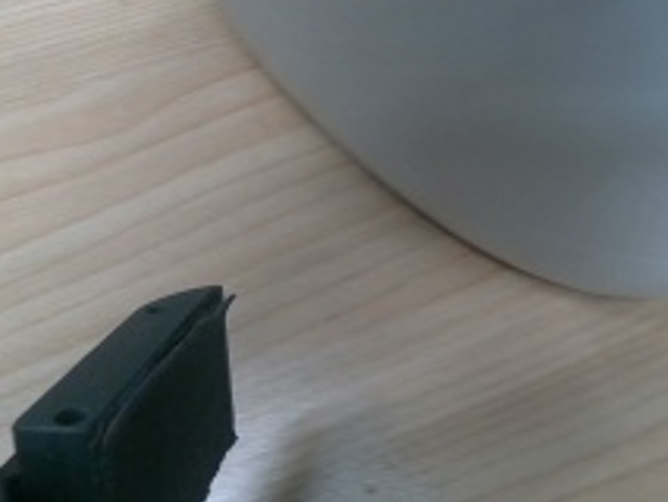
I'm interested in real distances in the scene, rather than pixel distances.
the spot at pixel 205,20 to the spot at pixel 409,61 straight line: 9 cm
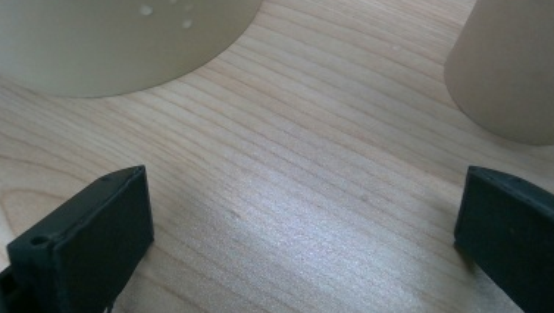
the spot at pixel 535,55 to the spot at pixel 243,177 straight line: 9 cm
